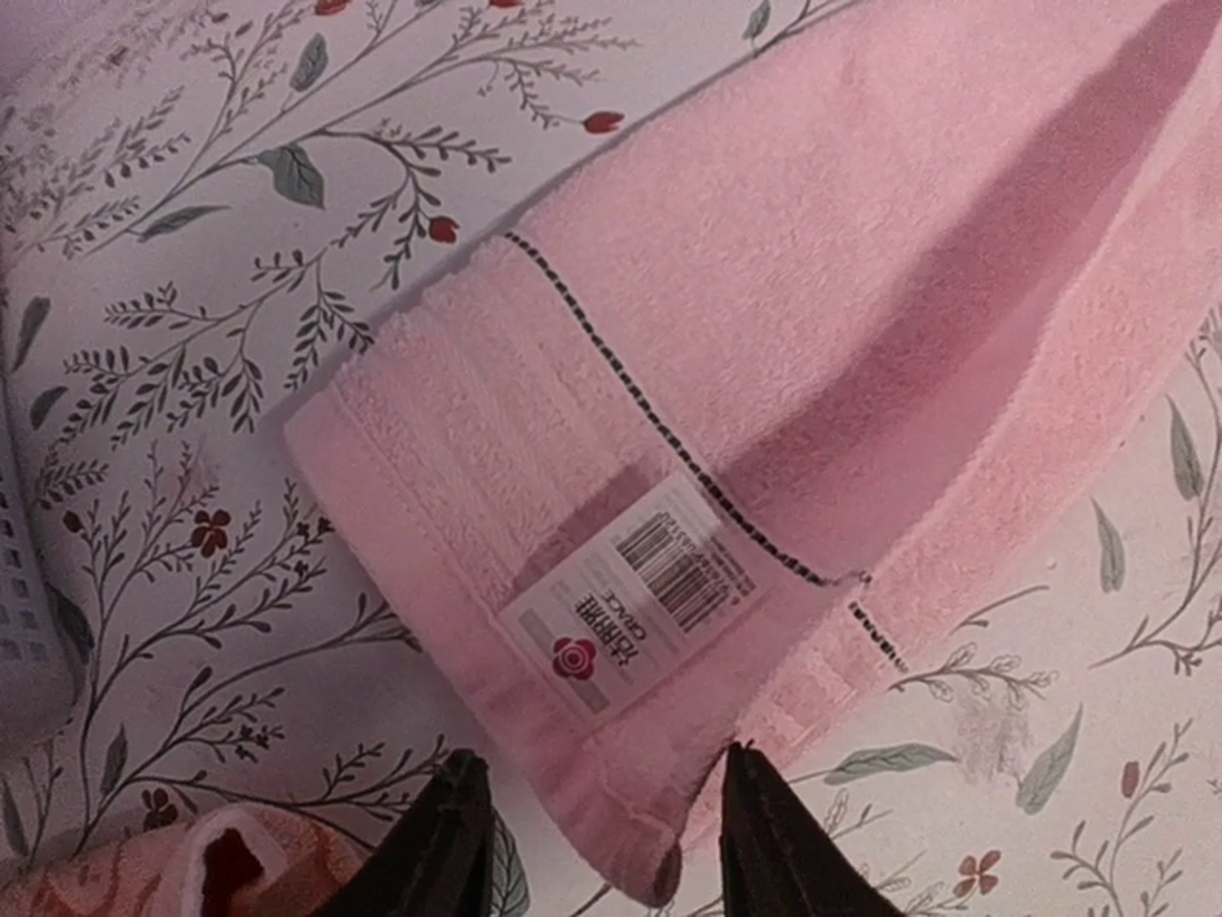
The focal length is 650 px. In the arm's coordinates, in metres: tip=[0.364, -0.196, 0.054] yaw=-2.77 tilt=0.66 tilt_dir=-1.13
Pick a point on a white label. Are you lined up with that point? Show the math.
White label: at (634, 602)
Where the gripper would land if it went straight down: (619, 719)
Gap right in the picture ≈ 0.004 m
Gap up in the picture ≈ 0.027 m
Picture right, in the arm's axes = (cos(yaw), sin(yaw)) = (cos(-2.77), sin(-2.77)) = (-0.932, -0.363)
Picture up, in the arm's axes = (-sin(yaw), cos(yaw)) = (0.363, -0.932)
Move = gap right * picture right + gap up * picture up = 0.004 * (-0.932, -0.363) + 0.027 * (0.363, -0.932) = (0.006, -0.027) m
Target = tip + move = (0.364, -0.196) + (0.006, -0.027) = (0.370, -0.223) m
Length of the move = sqrt(0.006^2 + (-0.027)^2) = 0.028 m
Lined up (within 0.02 m)? 0.028 >= 0.02, so no
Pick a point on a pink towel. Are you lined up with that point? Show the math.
Pink towel: at (846, 319)
Where the gripper would land if it went straight down: (619, 719)
Gap right in the picture ≈ 0.060 m
Gap up in the picture ≈ 0.097 m
Picture right, in the arm's axes = (cos(yaw), sin(yaw)) = (cos(-2.77), sin(-2.77)) = (-0.932, -0.363)
Picture up, in the arm's axes = (-sin(yaw), cos(yaw)) = (0.363, -0.932)
Move = gap right * picture right + gap up * picture up = 0.060 * (-0.932, -0.363) + 0.097 * (0.363, -0.932) = (-0.021, -0.112) m
Target = tip + move = (0.364, -0.196) + (-0.021, -0.112) = (0.343, -0.308) m
Length of the move = sqrt((-0.021)^2 + (-0.112)^2) = 0.114 m
Lined up (within 0.02 m)? 0.114 >= 0.02, so no
